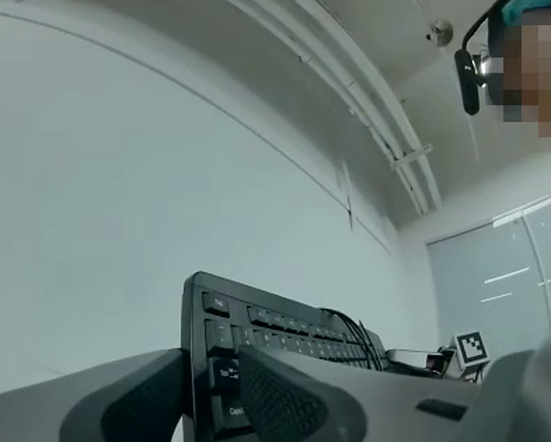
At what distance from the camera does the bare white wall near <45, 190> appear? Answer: Looks like 32.8 centimeters.
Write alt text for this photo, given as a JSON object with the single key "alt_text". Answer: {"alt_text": "A low, wide-angle view from a gripper whose jaws are at the edge of a black keyboard, with a pale wall and ceiling pipes behind."}
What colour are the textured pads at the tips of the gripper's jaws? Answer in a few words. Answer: Dark grey or black
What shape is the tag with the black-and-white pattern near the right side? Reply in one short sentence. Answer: The tag is square.
